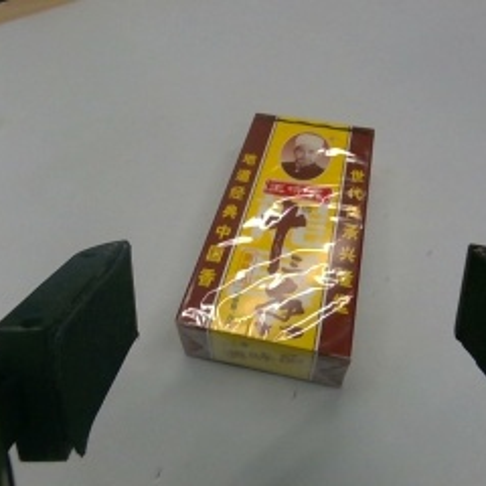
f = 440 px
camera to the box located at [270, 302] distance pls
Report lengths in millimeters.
Approximately 149 millimeters.
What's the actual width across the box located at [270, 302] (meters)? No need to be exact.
Approximately 0.06 meters.
